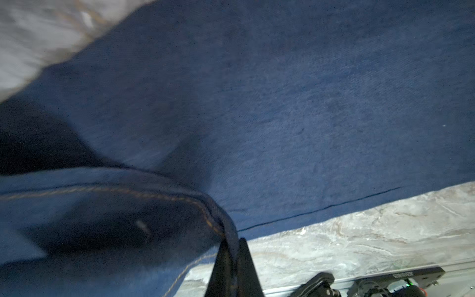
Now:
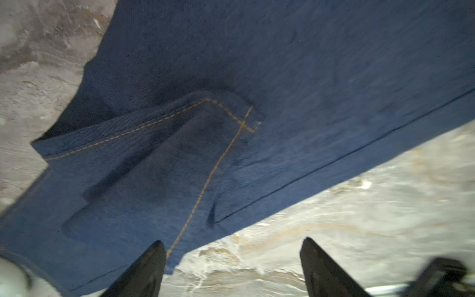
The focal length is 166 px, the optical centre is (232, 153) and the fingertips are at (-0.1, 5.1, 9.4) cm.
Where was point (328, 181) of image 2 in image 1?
[282, 228]
